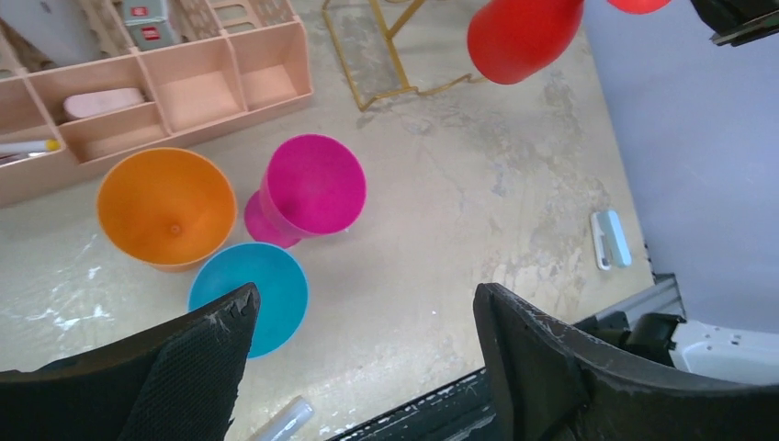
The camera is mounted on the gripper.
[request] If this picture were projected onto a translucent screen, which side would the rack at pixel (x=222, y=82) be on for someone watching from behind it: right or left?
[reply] right
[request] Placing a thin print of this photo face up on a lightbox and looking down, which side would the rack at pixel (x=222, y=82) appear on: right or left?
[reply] left
